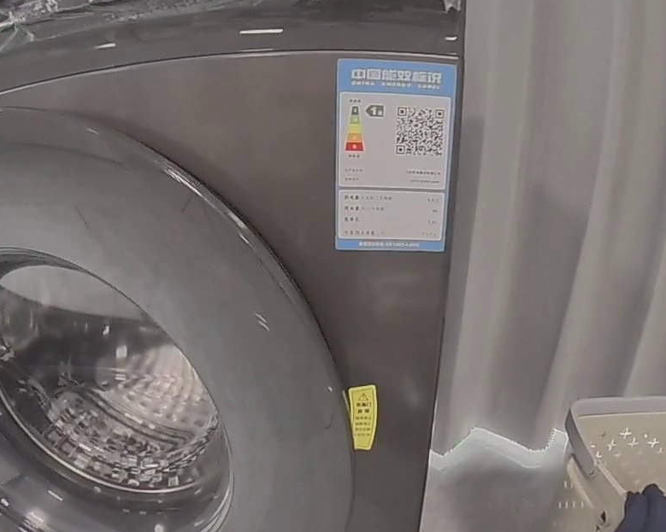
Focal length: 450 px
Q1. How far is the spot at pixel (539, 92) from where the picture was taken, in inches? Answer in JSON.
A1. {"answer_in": 31.4}

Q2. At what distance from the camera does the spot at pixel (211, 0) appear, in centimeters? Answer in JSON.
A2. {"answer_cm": 23.0}

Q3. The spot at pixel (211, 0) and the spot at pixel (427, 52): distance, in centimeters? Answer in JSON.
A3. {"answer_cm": 12.0}

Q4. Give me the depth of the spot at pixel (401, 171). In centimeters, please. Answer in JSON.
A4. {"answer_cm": 25.6}

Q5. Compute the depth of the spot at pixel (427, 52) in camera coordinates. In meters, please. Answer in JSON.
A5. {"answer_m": 0.239}

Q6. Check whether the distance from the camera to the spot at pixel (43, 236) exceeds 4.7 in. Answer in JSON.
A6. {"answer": true}

